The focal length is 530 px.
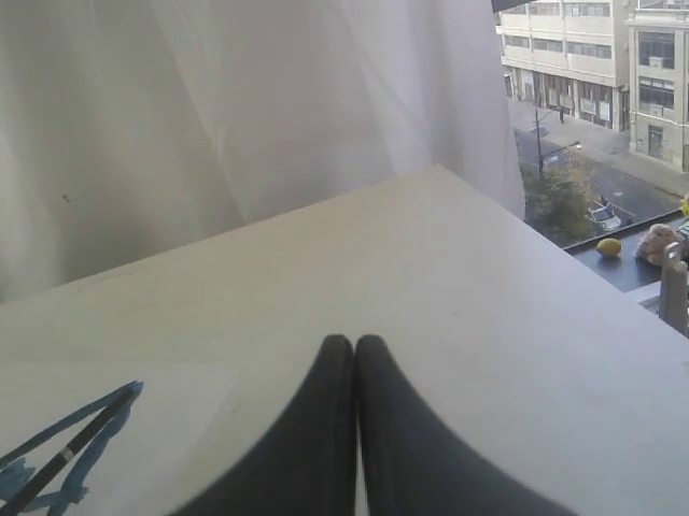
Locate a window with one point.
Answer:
[604,106]

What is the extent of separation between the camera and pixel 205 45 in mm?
715

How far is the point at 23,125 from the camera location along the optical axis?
71.9cm

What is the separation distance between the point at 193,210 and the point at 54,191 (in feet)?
0.623

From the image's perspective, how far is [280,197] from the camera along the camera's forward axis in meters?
0.817

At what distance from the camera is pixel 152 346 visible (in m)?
0.525

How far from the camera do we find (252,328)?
512 millimetres

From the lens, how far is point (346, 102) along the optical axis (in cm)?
77.8

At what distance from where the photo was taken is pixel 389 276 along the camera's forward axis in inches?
21.13

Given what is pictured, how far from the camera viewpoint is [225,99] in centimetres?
74.7

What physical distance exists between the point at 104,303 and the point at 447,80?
22.11 inches

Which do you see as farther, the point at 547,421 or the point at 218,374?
the point at 218,374

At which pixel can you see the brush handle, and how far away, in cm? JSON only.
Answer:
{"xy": [71, 455], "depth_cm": 38.6}

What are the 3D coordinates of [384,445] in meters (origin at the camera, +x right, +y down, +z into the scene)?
(0.006, 0.030, 0.075)

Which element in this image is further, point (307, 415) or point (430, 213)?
point (430, 213)

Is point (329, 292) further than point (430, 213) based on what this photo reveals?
No

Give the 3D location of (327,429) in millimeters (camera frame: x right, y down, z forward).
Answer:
(-2, 29, 80)

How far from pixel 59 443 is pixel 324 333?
22.9cm

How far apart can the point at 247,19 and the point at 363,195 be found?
28.2 centimetres
